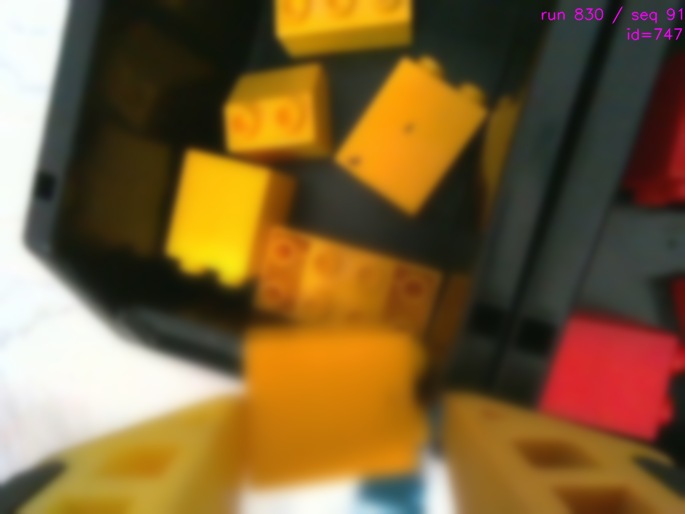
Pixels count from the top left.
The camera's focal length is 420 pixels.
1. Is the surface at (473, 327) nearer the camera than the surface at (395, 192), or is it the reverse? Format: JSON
{"estimate": "surface at (473, 327)"}
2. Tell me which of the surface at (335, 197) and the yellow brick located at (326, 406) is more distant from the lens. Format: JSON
{"estimate": "surface at (335, 197)"}
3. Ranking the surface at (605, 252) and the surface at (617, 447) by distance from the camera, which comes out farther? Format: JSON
{"estimate": "surface at (605, 252)"}
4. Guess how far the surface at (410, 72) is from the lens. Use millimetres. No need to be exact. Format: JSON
{"estimate_mm": 129}
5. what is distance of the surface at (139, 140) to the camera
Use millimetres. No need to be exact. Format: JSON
{"estimate_mm": 126}
